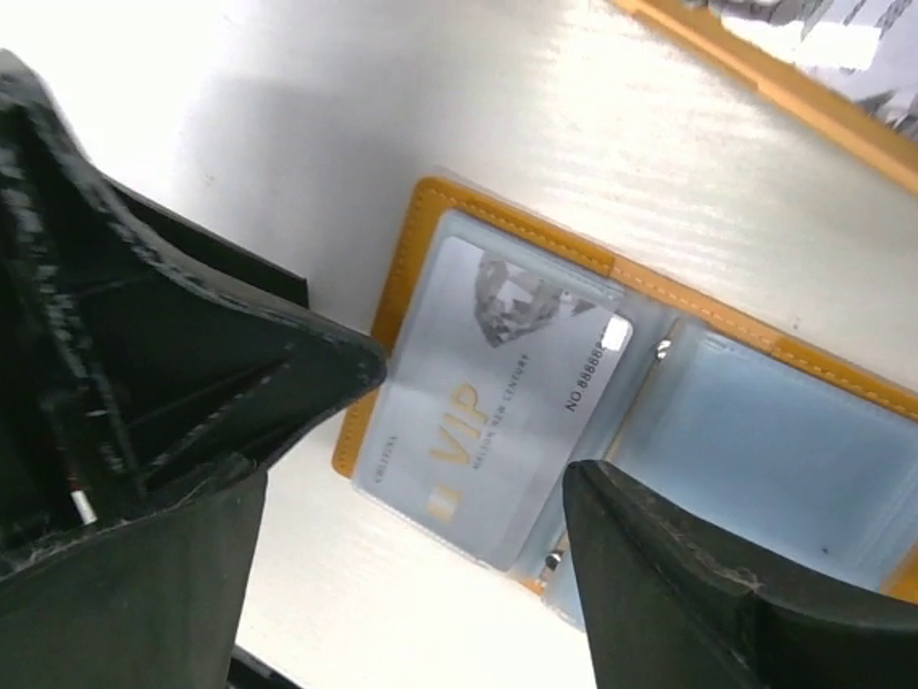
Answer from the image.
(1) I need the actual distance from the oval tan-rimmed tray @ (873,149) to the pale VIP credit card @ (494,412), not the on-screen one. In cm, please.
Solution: Straight line: 10.3 centimeters.
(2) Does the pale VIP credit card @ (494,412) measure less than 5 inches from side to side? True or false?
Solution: true
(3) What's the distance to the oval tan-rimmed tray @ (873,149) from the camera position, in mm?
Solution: It's 136 millimeters away.
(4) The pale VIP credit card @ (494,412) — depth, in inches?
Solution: I'd say 7.5 inches.
